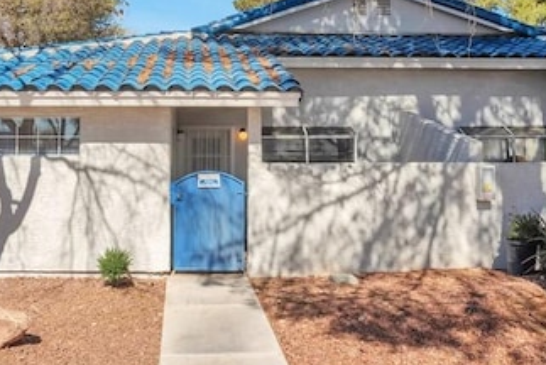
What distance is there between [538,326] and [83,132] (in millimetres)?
6417

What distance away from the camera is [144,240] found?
955 centimetres

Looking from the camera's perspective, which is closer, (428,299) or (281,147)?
(428,299)

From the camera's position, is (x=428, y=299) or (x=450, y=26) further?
(x=450, y=26)

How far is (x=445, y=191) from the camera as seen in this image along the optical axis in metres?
9.92

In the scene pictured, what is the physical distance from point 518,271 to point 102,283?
235 inches

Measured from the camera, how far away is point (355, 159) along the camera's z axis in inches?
476

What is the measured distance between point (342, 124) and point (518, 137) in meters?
3.37

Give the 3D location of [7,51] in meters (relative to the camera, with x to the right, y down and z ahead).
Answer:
(-5.07, -2.49, 11.55)

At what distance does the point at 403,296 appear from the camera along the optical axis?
27.8 feet

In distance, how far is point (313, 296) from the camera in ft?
28.0

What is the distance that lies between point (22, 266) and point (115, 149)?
2.23m

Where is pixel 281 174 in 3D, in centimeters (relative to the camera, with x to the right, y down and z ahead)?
(11, -13, 952)

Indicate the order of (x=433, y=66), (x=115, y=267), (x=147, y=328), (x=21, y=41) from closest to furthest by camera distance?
(x=147, y=328) → (x=115, y=267) → (x=433, y=66) → (x=21, y=41)

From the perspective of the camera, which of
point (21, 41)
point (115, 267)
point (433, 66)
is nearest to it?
point (115, 267)

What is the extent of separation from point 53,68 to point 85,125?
127cm

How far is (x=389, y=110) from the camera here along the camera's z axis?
12.3 m

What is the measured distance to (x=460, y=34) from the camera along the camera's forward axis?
13801 mm

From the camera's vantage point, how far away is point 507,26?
13620 mm

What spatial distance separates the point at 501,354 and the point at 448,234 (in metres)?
3.64

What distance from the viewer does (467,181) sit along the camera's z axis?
391 inches

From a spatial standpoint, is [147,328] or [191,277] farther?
[191,277]

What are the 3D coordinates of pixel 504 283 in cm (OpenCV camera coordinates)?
(302, 130, 895)
